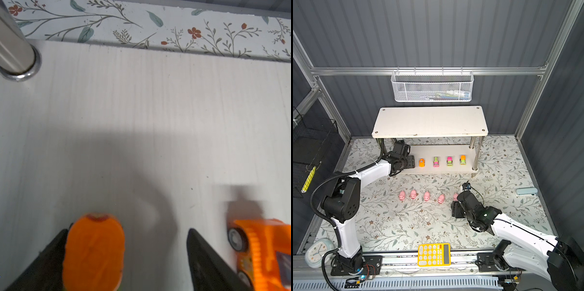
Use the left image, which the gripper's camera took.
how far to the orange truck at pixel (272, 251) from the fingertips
~7.9 centimetres

